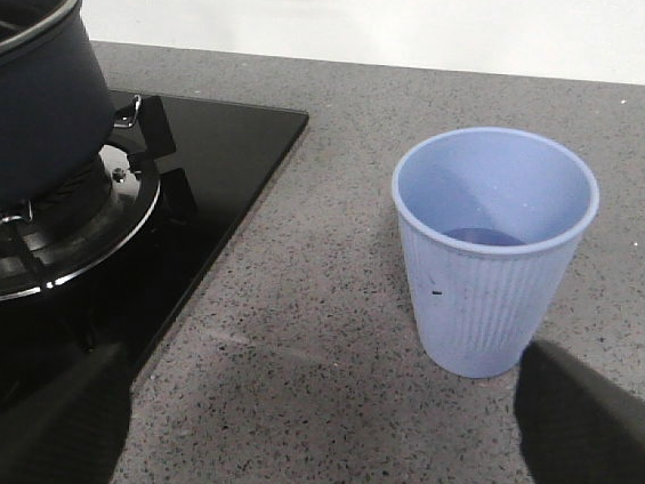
<question>How far apart are the point at (610, 111) and the point at (225, 419) in real space, point to point? (in metres) Number only.</question>
<answer>0.370</answer>
<question>Depth reading at the point at (558, 413)? (in metres) Number only.</question>
<answer>0.094</answer>
<question>Find the distance between the point at (486, 175) and the camera. (in metres) Number only.</question>
<answer>0.272</answer>
<question>Looking at this photo, what's the depth of the point at (121, 58)? (in metres) Number only.</question>
<answer>0.600</answer>
<question>what's the gap in depth from the point at (537, 171) to the point at (567, 59)
(in metres) Number only.</question>
<answer>0.216</answer>
<question>Quick one: depth of the point at (610, 111)? (in metres) Number only.</question>
<answer>0.440</answer>
<question>Quick one: depth of the point at (225, 419)? (in metres) Number only.</question>
<answer>0.289</answer>
<question>The point at (486, 175) to the point at (567, 59), how far? (in metres) Number only.</question>
<answer>0.267</answer>
